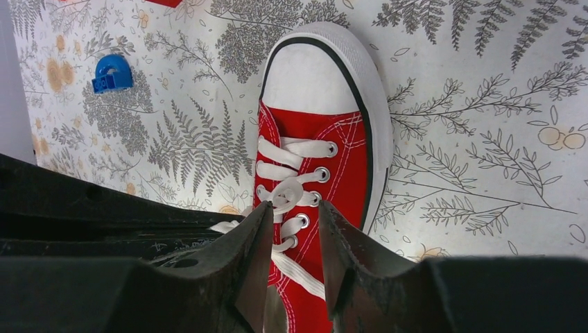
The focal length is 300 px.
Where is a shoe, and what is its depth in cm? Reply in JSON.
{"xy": [325, 125], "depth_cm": 17.5}
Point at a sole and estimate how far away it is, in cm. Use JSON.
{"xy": [329, 34], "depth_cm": 16.8}
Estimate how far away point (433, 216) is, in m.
0.195
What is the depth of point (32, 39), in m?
0.436
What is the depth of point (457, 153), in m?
0.180
